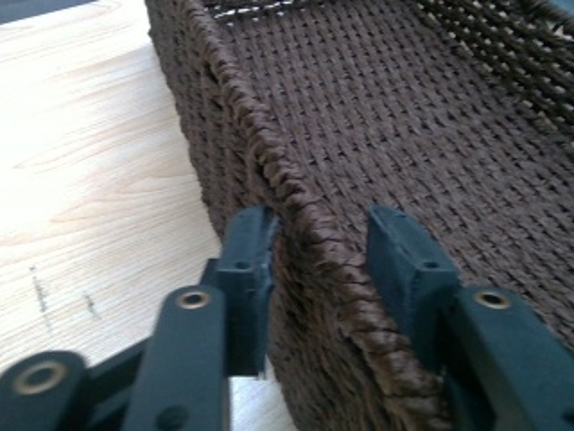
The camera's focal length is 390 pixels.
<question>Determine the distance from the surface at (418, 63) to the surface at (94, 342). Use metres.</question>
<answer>0.293 metres</answer>
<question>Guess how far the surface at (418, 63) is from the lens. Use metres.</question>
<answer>0.307 metres</answer>
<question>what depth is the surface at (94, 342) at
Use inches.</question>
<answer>7.4 inches</answer>
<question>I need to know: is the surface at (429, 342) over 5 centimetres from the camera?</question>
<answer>yes</answer>
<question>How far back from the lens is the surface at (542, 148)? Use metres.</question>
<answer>0.261 metres</answer>
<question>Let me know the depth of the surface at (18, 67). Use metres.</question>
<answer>0.309 metres</answer>
